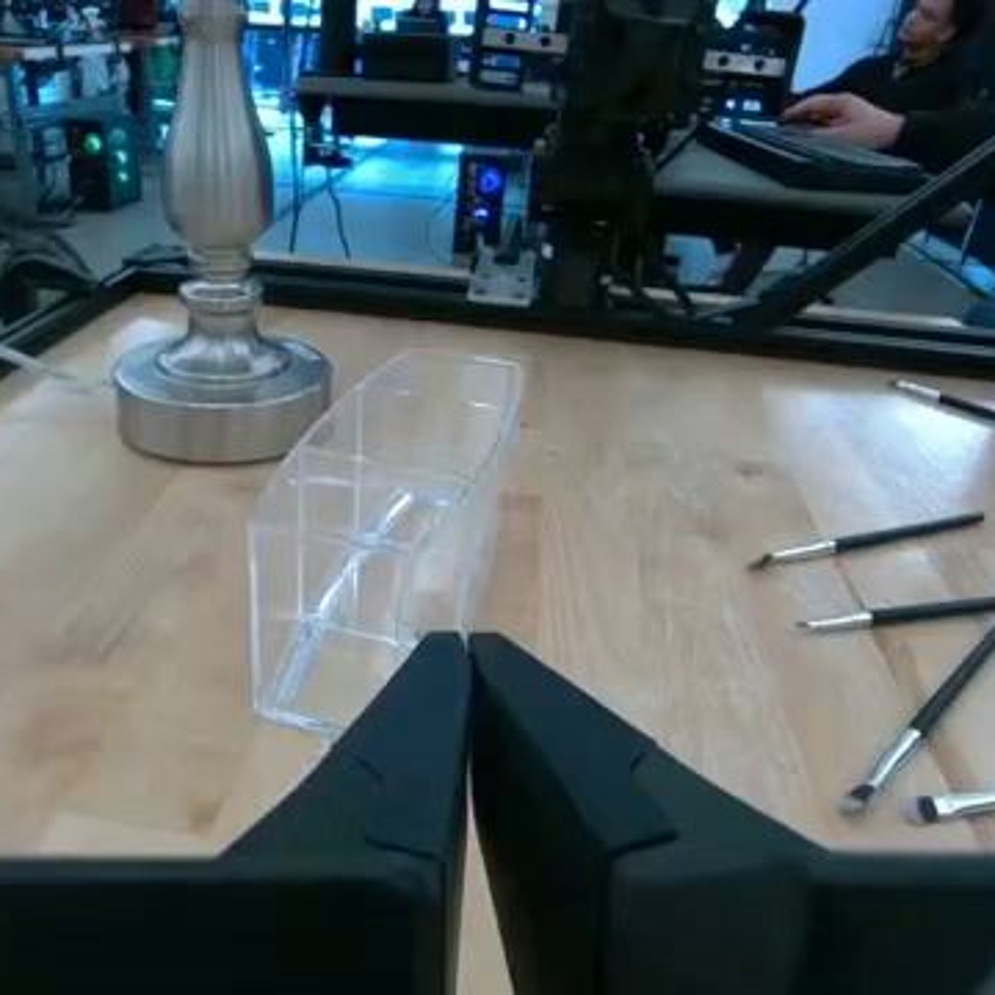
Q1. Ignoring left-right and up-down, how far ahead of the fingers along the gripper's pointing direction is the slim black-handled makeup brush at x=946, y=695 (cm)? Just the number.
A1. 19.8

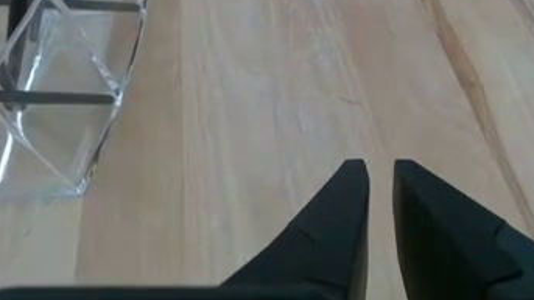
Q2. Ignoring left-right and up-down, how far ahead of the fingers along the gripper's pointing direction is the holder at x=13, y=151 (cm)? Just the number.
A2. 13.2

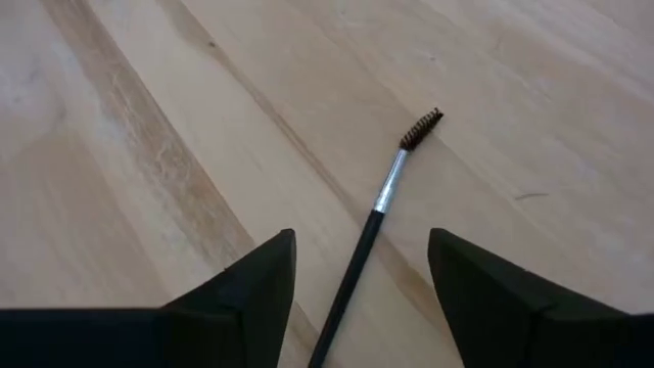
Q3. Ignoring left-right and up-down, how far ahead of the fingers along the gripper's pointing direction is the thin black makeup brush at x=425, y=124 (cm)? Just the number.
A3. 5.2

